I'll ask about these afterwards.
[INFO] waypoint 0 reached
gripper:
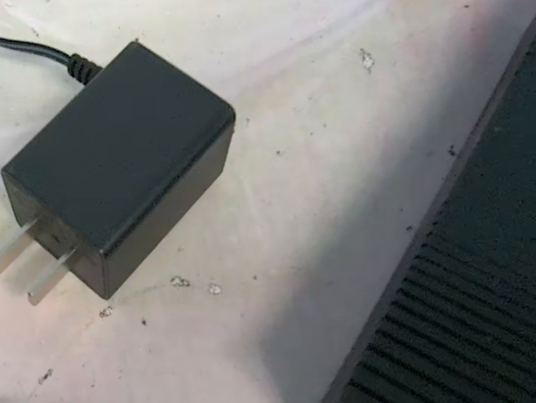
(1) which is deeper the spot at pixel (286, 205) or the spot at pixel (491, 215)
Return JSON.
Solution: {"value": "spot at pixel (286, 205)"}
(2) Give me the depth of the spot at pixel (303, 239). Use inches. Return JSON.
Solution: {"value_in": 6.3}
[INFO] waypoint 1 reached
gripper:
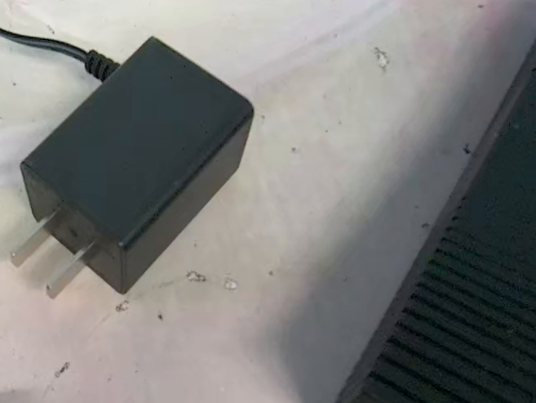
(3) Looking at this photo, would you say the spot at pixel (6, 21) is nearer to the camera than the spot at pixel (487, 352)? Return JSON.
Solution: {"value": false}
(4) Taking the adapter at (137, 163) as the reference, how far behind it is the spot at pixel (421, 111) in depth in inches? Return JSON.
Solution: {"value_in": 2.3}
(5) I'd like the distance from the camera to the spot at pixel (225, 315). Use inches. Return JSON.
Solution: {"value_in": 5.7}
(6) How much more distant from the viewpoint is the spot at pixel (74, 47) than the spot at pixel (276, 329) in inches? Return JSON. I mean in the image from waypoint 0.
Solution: {"value_in": 1.3}
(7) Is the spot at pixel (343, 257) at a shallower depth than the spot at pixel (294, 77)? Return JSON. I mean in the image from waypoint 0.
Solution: {"value": true}
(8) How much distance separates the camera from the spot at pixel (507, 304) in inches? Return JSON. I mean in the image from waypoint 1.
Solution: {"value_in": 5.0}
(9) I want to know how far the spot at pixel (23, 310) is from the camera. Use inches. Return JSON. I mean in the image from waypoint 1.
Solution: {"value_in": 5.2}
